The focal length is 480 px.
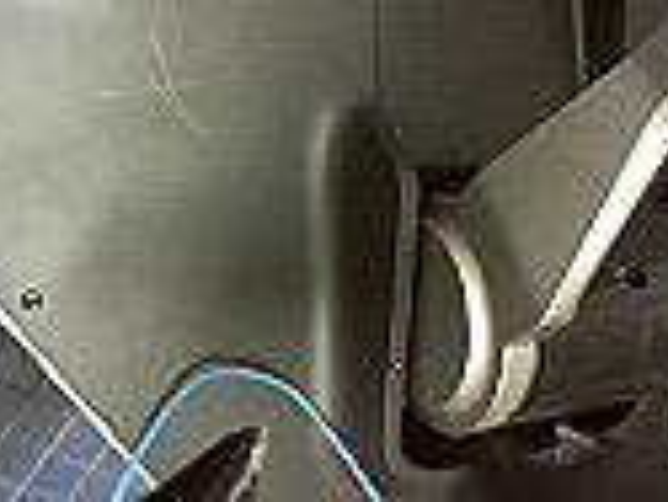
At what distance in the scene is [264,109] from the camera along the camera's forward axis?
0.836 ft

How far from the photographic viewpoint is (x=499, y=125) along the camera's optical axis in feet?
1.136

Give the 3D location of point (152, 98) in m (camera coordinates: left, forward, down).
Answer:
(0.089, 0.235, -0.075)

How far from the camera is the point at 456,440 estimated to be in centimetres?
31.5

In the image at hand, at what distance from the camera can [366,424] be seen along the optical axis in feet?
0.904

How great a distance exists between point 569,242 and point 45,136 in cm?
23.1

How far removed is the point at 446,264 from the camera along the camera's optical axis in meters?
0.230

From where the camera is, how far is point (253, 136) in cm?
25.4

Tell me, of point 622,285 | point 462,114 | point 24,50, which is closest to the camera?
point 622,285

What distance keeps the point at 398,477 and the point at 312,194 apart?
0.595ft

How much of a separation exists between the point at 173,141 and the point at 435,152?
0.573ft

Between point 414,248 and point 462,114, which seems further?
point 462,114

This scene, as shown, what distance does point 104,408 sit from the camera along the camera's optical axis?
0.237 meters

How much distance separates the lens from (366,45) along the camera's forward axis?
0.272 metres

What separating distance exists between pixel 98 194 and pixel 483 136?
253 millimetres

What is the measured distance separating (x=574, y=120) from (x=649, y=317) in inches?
4.64

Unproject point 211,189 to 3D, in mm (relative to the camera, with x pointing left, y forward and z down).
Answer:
(64, 248, -32)

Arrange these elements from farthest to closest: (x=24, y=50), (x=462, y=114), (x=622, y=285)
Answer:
1. (x=462, y=114)
2. (x=24, y=50)
3. (x=622, y=285)

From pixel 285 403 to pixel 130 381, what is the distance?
3.37 inches

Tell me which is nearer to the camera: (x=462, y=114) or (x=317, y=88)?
(x=317, y=88)

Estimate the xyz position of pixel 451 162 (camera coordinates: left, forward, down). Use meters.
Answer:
(-0.082, 0.335, -0.061)

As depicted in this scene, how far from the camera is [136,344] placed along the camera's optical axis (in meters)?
0.240

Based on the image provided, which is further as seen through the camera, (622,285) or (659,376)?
(659,376)
